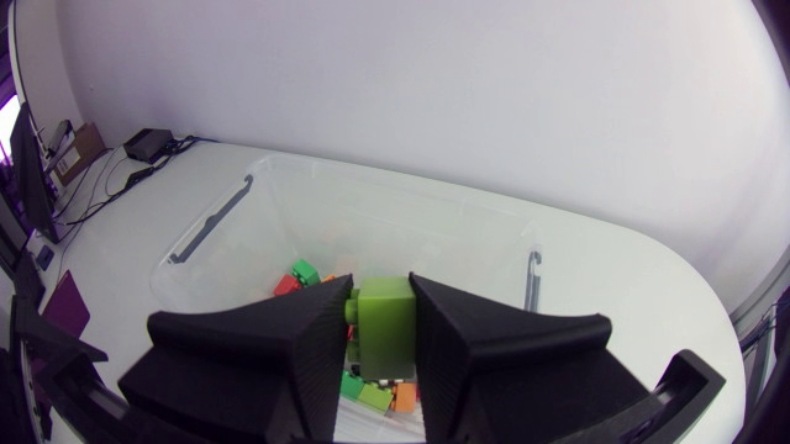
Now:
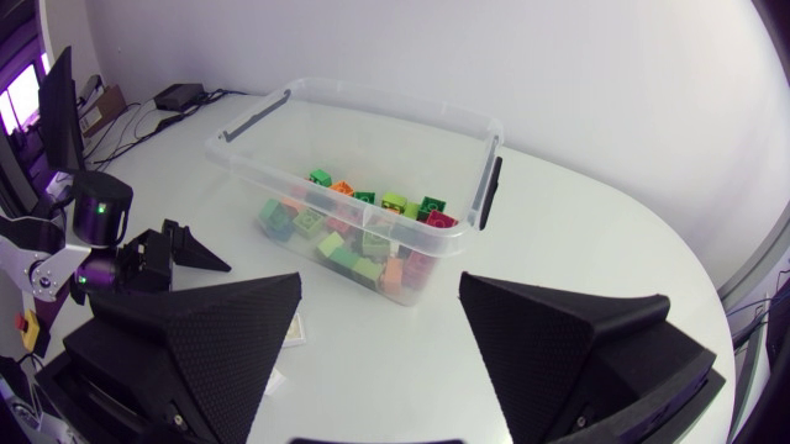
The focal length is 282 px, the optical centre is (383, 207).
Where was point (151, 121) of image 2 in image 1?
[121, 173]
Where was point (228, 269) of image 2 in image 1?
hidden
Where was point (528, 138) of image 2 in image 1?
[540, 186]
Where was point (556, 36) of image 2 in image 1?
[575, 67]
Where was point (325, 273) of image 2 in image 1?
hidden
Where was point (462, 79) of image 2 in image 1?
[464, 124]
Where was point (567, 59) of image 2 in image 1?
[587, 95]
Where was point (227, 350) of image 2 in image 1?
on the gripper
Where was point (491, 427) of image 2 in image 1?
out of view
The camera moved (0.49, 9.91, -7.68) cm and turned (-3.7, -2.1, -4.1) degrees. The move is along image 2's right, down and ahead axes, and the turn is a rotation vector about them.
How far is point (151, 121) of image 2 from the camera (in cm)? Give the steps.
Match in image 1: (121, 173)
Lens distortion: too large to triangulate
Depth ≈ 72.3 cm
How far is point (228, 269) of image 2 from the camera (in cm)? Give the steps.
Match in image 1: hidden, so can't triangulate
Depth ≈ 32.2 cm
